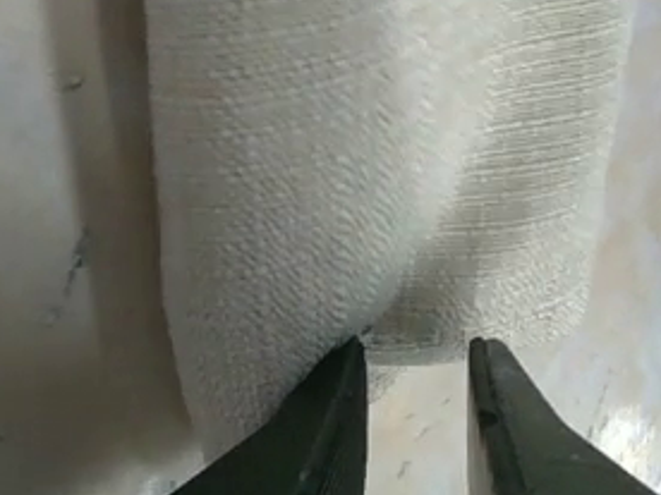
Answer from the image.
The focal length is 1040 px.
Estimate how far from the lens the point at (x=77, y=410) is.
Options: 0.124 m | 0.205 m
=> 0.124 m
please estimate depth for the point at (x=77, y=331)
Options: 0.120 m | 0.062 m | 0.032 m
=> 0.120 m
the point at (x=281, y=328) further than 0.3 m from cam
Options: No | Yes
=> No
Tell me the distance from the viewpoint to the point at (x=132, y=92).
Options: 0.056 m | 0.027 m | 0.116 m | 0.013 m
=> 0.116 m
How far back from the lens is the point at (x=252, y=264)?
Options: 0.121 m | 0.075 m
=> 0.121 m
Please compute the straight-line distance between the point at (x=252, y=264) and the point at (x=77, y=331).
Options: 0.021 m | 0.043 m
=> 0.021 m
